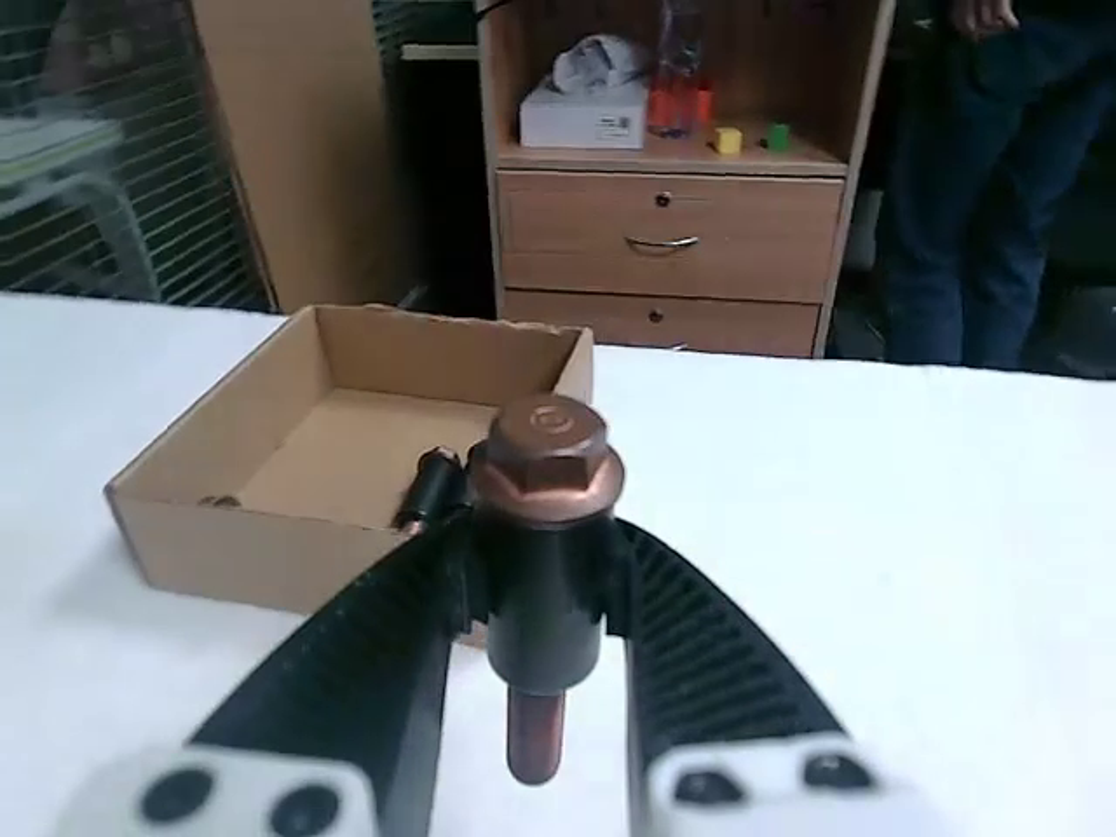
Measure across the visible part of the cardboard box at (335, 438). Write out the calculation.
True size ≈ 19.5 cm
Edge pixels: (150, 581), (486, 323)
Apparent size = √((486 − 150)² + (581 − 323)²) = 424 px
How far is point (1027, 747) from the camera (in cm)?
26.3
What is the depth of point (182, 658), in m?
0.288
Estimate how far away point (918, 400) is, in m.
0.445
